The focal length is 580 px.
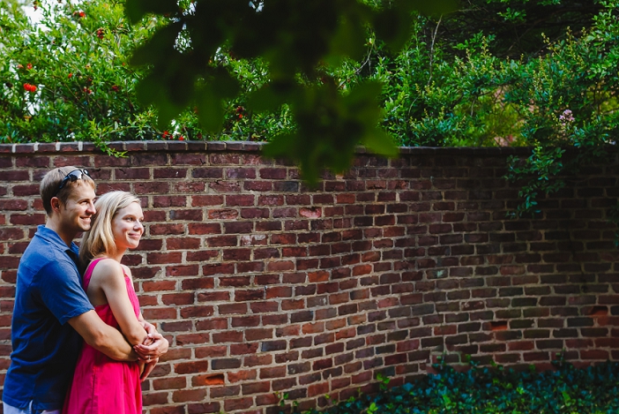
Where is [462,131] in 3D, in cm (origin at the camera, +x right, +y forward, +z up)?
(144, 539, 71)

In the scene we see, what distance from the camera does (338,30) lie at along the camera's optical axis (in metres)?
1.31

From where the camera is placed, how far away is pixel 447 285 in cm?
516

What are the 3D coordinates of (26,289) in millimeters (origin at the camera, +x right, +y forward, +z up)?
(-1147, 2386, -333)

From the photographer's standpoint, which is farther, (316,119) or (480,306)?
(480,306)

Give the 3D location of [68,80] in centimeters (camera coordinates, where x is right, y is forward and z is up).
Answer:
(-176, 421, 92)

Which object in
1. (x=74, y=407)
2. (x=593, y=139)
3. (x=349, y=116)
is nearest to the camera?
(x=349, y=116)

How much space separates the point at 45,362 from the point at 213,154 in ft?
6.64

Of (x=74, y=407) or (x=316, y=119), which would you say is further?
(x=74, y=407)

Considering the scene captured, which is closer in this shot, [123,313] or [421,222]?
[123,313]

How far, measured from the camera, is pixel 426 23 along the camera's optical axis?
5717 millimetres

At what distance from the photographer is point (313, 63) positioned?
135 cm

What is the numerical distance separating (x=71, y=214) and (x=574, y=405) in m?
4.06

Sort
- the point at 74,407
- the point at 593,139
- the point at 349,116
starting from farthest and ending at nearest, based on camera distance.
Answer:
1. the point at 593,139
2. the point at 74,407
3. the point at 349,116

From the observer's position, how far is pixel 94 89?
424cm

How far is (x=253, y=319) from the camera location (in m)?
4.22

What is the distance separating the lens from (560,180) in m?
5.01

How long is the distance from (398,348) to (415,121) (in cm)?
205

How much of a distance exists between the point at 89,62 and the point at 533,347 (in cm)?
447

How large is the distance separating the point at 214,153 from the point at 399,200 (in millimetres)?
1714

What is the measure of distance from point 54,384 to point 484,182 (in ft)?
13.1

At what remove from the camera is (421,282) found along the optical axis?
507 cm

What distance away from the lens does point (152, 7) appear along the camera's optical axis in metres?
1.43
